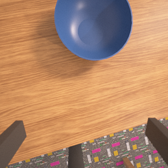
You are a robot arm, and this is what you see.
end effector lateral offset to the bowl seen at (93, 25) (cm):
3 to the right
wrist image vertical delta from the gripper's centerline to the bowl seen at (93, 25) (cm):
13 up
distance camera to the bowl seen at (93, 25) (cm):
32
